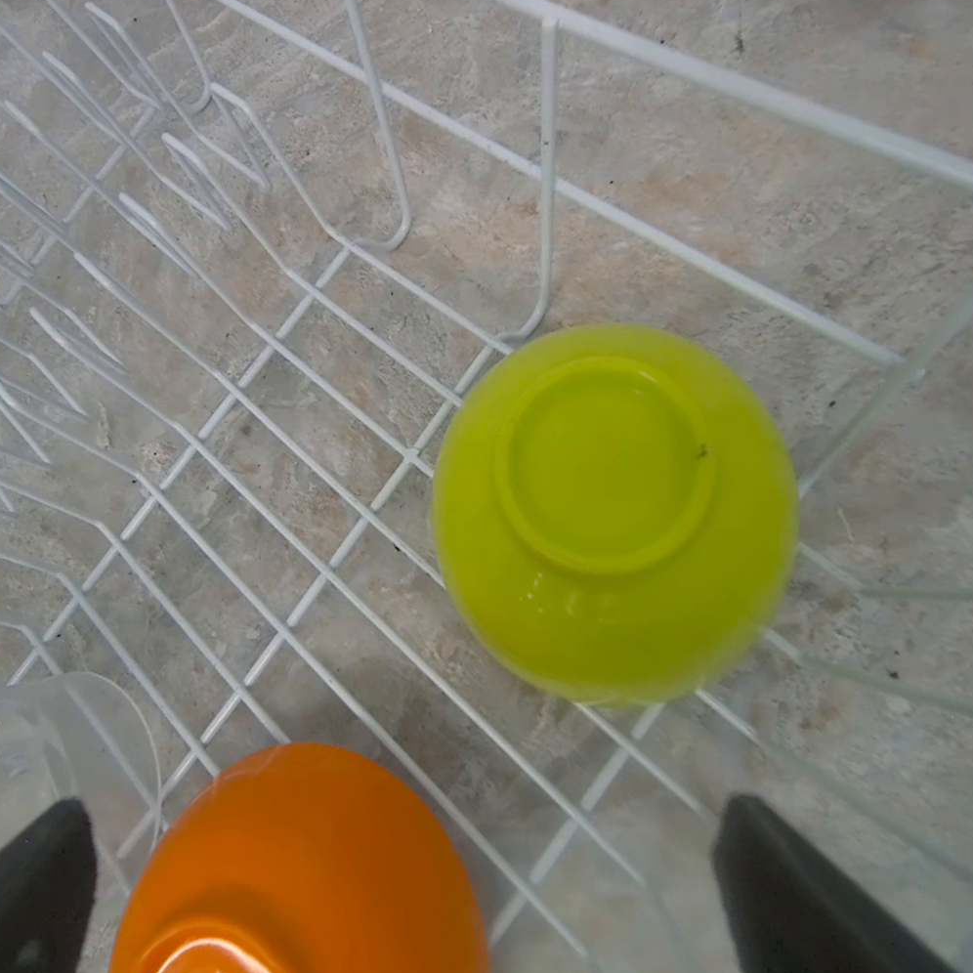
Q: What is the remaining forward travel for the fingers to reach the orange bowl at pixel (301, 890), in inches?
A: About 1.6 in.
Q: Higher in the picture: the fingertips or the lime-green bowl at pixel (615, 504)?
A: The lime-green bowl at pixel (615, 504).
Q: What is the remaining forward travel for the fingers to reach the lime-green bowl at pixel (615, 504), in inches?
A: About 3.0 in.
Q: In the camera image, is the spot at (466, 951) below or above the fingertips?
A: Below.
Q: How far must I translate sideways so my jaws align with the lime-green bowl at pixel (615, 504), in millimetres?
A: Right: 53 mm.
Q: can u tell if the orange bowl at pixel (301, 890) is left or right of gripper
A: Left.
